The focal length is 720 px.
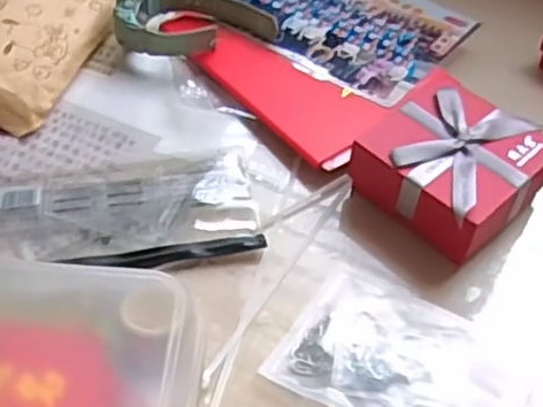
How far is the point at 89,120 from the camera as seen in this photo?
498 mm

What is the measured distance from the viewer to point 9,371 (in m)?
0.306

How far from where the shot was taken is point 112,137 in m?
0.487

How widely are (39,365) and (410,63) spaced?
0.333 metres

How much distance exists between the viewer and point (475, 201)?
39.2 centimetres

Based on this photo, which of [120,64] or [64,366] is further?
[120,64]

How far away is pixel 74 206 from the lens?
436 millimetres

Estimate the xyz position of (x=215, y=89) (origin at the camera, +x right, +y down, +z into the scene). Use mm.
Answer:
(-40, -81, 510)

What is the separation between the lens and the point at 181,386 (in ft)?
0.997

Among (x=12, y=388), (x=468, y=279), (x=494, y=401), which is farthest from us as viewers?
(x=468, y=279)

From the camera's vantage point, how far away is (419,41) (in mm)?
532

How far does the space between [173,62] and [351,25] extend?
138mm

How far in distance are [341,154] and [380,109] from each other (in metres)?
0.048

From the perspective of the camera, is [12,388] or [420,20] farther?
[420,20]

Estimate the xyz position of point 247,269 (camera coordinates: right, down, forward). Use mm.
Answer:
(-14, 39, 419)

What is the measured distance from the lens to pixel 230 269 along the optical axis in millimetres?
418

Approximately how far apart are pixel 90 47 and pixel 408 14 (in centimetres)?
24.3

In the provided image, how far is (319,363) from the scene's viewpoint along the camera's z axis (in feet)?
1.222

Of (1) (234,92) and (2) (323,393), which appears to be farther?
(1) (234,92)

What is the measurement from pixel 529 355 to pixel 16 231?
299 mm

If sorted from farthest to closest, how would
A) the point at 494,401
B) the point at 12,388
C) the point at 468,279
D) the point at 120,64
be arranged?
the point at 120,64
the point at 468,279
the point at 494,401
the point at 12,388

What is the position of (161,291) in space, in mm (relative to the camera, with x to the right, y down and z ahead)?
(-49, 39, 323)

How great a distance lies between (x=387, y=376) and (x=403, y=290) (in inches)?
2.49
